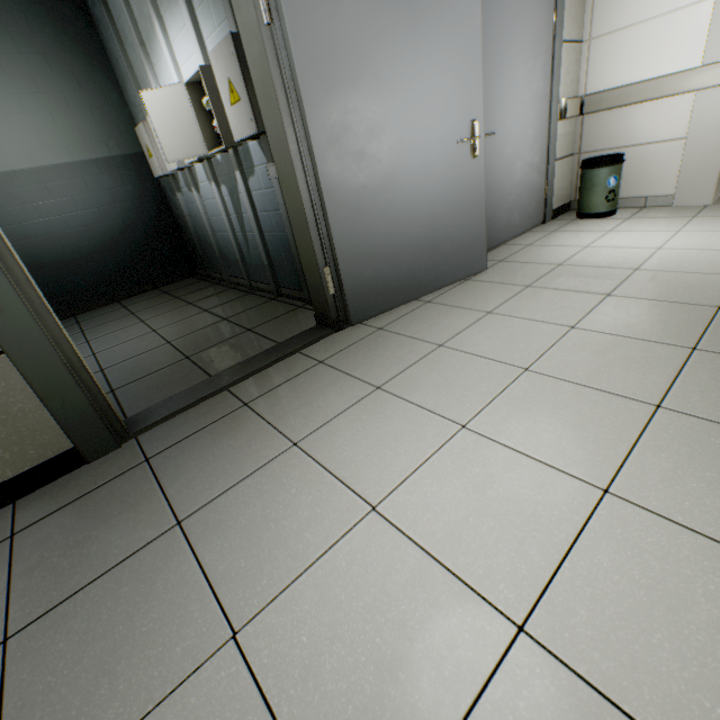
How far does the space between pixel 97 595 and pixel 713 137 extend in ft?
17.4

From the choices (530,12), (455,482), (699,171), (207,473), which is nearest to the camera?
(455,482)

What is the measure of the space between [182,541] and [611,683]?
121cm

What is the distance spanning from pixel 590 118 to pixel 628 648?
483 cm

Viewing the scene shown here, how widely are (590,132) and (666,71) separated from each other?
0.70 m

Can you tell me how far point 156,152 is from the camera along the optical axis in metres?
3.94

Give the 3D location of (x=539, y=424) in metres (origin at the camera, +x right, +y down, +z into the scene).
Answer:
(0.68, 0.25, 1.37)

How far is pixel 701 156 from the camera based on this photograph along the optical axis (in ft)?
11.0

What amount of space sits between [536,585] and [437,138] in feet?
8.02

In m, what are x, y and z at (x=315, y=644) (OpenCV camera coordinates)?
(-0.11, 0.69, 0.88)

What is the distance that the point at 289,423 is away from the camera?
1680 millimetres

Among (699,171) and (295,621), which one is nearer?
(295,621)

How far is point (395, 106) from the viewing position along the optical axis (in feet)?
6.92

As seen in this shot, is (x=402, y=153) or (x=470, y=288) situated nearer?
(x=402, y=153)

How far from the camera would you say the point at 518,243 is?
3555 mm

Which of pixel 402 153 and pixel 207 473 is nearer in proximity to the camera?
pixel 207 473

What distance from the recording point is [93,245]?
446 centimetres

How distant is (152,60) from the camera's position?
3.35 metres

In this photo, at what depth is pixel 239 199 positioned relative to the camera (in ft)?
10.8

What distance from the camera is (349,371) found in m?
1.99

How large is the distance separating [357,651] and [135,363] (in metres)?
2.59

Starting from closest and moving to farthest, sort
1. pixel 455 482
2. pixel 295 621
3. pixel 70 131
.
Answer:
pixel 295 621 < pixel 455 482 < pixel 70 131

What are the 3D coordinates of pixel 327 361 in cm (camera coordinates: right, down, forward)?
(-19, 1, 214)
